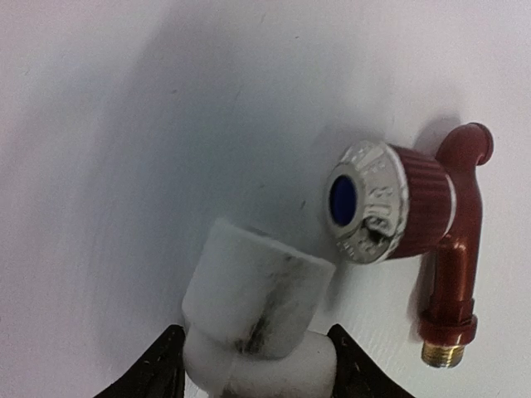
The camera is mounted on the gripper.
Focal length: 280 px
Operator: To place the reddish-brown tap located at 431,223 at the white plastic elbow fitting located at 257,289, would a person move it down or up in the picture?
A: down
B: up
Robot: A
Operator: is the gripper left of the reddish-brown tap located at 431,223?
A: Yes
B: No
Robot: A
Operator: Moving the reddish-brown tap located at 431,223 toward the white plastic elbow fitting located at 257,289: is that a move to the left or to the right in this view?
A: left
B: right
Robot: A
